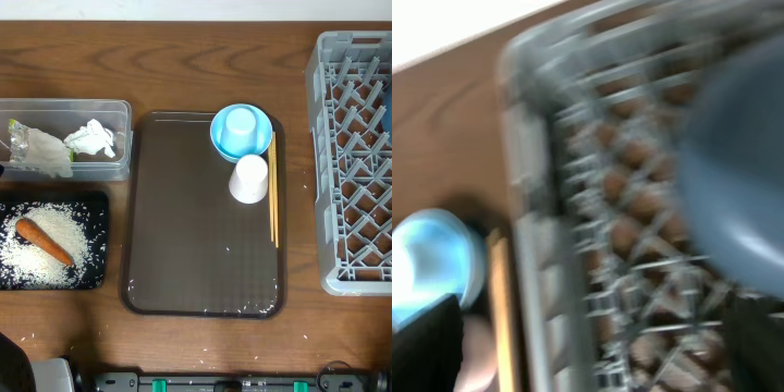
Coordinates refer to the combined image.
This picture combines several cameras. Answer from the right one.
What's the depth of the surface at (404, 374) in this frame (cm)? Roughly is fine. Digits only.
7
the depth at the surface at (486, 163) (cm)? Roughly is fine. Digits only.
42
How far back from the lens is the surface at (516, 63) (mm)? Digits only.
311
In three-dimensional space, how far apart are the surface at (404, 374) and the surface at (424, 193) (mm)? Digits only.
413
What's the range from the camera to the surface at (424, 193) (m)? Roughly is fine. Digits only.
0.44
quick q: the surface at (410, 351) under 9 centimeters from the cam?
yes
